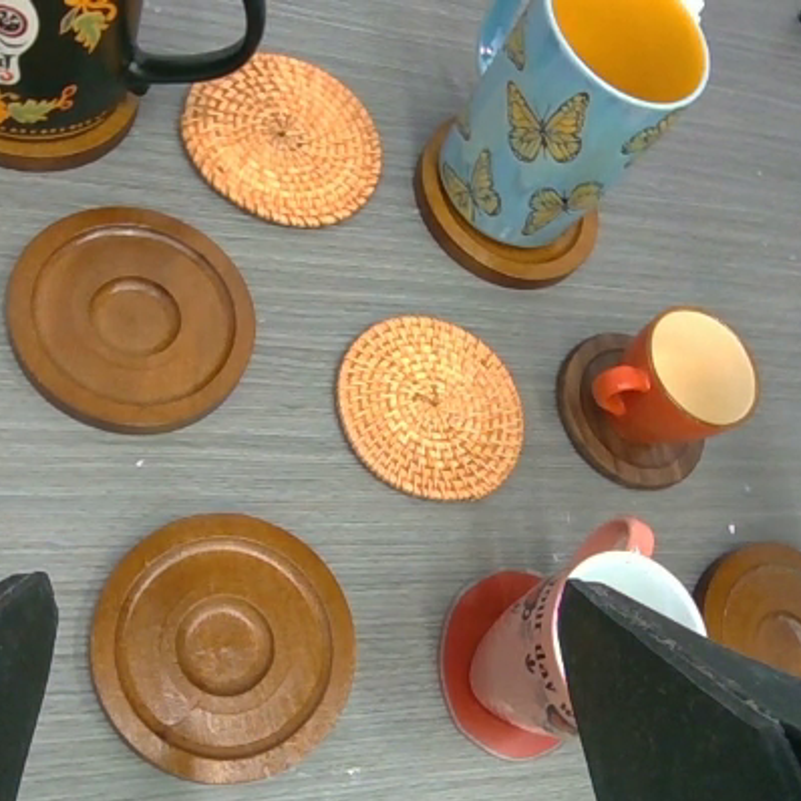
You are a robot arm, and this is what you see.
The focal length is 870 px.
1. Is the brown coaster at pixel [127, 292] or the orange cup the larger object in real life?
The brown coaster.
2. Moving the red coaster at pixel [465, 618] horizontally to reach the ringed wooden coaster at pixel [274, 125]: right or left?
Left.
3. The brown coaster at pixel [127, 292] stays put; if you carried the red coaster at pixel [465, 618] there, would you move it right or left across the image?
Left.
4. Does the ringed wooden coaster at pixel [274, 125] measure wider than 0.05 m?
Yes.
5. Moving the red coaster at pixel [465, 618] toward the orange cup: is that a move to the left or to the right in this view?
Right.
